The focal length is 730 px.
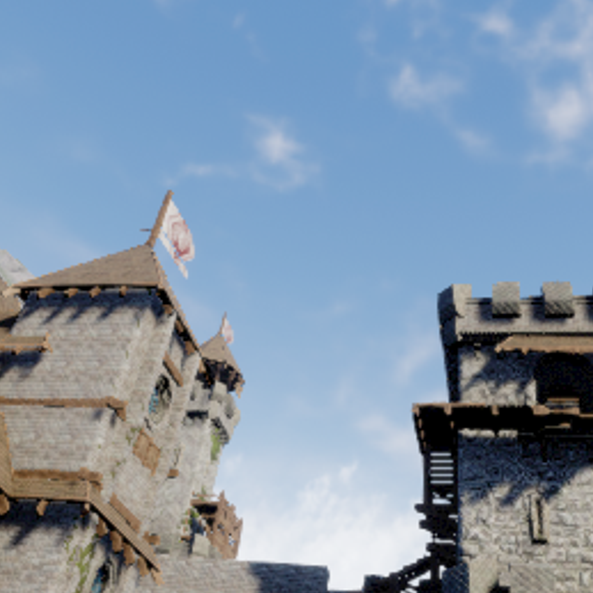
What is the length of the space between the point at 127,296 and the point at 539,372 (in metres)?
19.9

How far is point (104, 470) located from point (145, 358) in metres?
4.78

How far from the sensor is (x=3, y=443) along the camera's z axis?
28.2 m

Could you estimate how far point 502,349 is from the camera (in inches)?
1414

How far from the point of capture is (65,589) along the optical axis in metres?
25.4

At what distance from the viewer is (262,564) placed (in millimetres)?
40313

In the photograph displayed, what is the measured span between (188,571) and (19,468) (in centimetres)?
1608

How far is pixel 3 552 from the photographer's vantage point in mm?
25977

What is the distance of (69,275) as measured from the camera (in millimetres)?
33557

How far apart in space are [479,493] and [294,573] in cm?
1214

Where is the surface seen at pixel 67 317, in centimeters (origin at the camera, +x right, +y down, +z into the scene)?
(-961, 65, 3176)

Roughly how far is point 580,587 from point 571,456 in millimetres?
5218

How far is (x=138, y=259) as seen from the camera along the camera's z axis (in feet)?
115

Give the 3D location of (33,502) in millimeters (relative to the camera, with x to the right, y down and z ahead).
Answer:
(-9019, 6873, 26842)

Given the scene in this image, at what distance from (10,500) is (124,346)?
21.9ft

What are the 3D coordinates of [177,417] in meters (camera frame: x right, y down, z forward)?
(-5.07, 5.00, 32.92)

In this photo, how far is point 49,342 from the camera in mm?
31145

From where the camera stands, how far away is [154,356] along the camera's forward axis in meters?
30.9
